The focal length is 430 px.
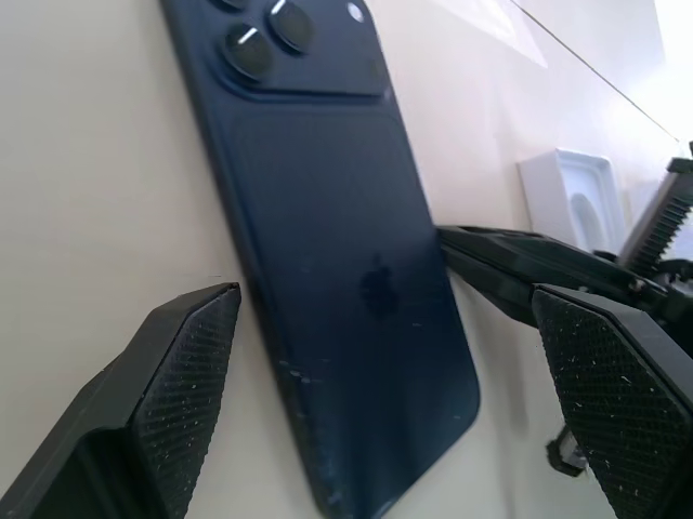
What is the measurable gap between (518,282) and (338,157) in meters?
0.076

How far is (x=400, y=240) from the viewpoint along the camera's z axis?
137mm

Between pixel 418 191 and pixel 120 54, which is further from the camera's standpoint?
pixel 418 191

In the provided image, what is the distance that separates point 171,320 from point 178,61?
0.065 m

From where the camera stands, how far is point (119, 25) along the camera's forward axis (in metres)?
0.094

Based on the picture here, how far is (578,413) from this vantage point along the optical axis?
0.262ft

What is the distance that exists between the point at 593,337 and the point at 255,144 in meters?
0.083

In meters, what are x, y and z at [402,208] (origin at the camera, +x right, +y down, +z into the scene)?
(0.018, -0.017, 0.139)

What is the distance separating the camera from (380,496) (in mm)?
114

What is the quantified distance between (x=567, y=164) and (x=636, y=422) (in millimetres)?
202

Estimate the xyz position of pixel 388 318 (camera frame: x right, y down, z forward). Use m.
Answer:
(0.012, 0.017, 0.126)

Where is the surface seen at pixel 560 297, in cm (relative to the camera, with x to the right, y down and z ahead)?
(4.5, 0.8, 9.0)

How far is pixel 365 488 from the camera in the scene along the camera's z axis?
11.1cm

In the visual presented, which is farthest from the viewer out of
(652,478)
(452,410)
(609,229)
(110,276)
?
(609,229)

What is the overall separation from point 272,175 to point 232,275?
0.086 ft

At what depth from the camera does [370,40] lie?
13.7 cm

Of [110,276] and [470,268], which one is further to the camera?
[470,268]

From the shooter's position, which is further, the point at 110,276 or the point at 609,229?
the point at 609,229

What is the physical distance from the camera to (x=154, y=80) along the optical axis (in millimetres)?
98

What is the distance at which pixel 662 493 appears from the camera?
2.38 inches

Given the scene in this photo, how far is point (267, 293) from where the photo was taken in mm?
100

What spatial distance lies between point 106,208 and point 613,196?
0.277 m

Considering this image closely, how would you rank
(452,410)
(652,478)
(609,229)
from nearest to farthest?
(652,478) → (452,410) → (609,229)
